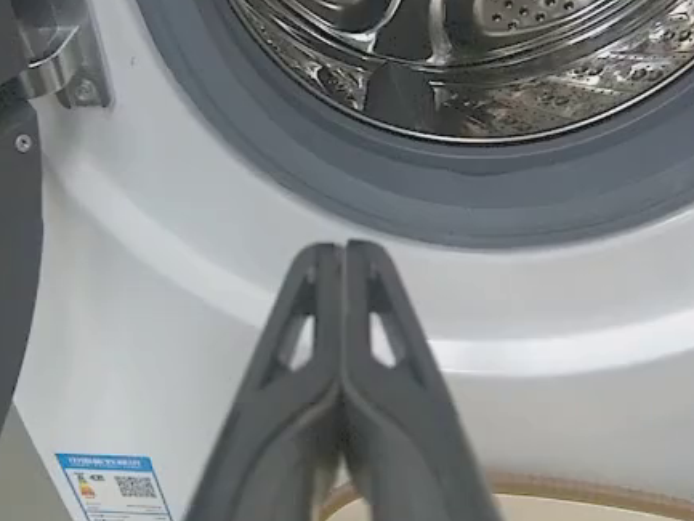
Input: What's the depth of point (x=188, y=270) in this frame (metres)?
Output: 0.438 metres
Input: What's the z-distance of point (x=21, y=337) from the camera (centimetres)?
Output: 36.1 centimetres
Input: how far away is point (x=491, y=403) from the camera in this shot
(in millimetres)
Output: 475 millimetres
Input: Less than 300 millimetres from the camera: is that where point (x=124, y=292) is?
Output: nope
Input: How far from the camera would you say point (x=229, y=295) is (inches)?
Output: 17.6 inches
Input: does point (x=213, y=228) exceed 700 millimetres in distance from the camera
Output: nope
